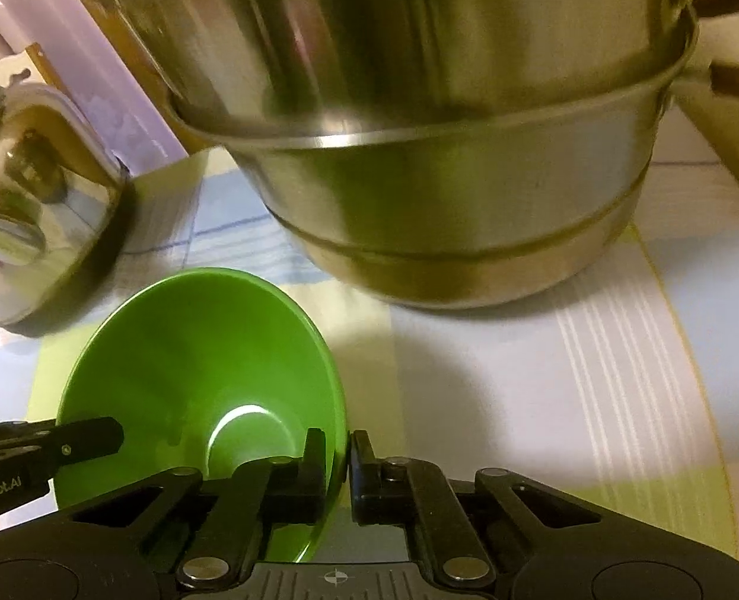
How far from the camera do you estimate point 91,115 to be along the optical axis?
1153 millimetres

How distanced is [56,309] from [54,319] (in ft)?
0.050

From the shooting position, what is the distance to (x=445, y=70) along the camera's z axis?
0.121 metres

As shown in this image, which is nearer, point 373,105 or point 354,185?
point 373,105

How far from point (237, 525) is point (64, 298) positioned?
0.378 metres

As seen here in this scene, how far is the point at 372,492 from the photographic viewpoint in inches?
3.52

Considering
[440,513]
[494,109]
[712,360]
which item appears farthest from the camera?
[712,360]

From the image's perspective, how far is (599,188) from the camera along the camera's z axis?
172mm

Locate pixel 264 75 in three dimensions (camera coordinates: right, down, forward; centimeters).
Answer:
(-3.3, -7.6, 13.2)

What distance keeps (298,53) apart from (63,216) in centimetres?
30.1

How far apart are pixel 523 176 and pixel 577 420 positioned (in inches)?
5.11

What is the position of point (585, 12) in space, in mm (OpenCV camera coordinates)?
(67, -89, 103)

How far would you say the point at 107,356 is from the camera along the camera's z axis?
0.167 metres

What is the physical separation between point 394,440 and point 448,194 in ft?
0.433

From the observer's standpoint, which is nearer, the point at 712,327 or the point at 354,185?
the point at 354,185

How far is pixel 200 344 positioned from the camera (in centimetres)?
18.2

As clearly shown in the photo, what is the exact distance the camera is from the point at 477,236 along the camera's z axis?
182mm

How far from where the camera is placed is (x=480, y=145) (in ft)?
0.470

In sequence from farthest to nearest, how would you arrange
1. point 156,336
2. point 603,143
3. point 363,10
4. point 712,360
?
point 712,360
point 156,336
point 603,143
point 363,10

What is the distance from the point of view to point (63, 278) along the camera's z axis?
327 mm

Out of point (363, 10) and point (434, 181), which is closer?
point (363, 10)

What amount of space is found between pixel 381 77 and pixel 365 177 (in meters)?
0.043

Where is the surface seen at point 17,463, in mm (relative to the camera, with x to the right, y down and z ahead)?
(-119, 54, 107)
